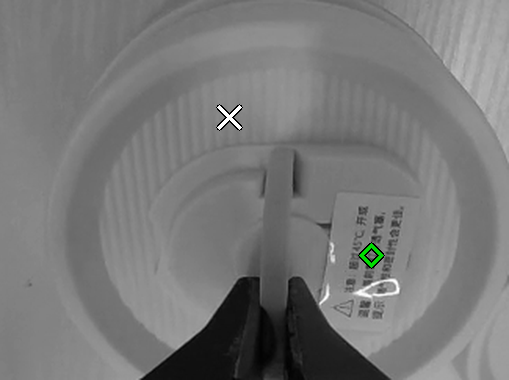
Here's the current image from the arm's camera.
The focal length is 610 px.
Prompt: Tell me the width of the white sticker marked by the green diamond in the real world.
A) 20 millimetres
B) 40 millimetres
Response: A)

